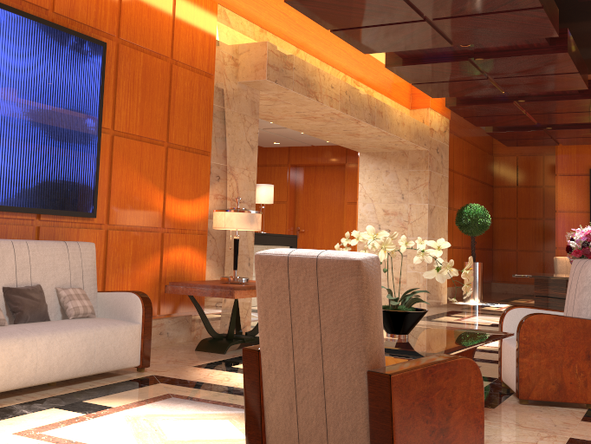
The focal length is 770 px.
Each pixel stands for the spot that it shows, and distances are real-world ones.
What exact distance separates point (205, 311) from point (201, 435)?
155 inches

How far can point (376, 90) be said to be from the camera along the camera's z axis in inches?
482

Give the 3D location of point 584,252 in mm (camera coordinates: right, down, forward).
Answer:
(3348, 344, 9259)

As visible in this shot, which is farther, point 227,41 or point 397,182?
point 397,182

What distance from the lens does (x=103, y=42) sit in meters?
6.14

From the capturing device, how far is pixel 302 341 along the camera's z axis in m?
2.85

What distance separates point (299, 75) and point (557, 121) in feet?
21.1

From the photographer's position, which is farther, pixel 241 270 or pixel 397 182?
pixel 397 182

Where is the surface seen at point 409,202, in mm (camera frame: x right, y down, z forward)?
(2012, -355, 13827)

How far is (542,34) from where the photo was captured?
26.7 ft

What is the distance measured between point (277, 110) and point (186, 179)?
2.98 metres

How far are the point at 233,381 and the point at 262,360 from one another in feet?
8.46

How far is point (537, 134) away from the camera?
49.5 ft

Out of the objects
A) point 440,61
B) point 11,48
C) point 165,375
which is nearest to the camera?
point 11,48

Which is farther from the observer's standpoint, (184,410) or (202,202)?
(202,202)

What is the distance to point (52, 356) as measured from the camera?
477 centimetres

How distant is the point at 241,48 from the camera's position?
8327mm

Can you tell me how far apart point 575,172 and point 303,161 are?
235 inches

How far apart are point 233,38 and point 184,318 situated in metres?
3.05

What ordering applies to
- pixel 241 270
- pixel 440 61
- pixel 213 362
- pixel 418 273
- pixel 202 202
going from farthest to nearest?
pixel 418 273
pixel 440 61
pixel 241 270
pixel 202 202
pixel 213 362

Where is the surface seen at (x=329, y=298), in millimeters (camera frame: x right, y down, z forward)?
(118, 267, 2736)

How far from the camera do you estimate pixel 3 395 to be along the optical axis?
15.2ft

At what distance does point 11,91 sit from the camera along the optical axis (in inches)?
208
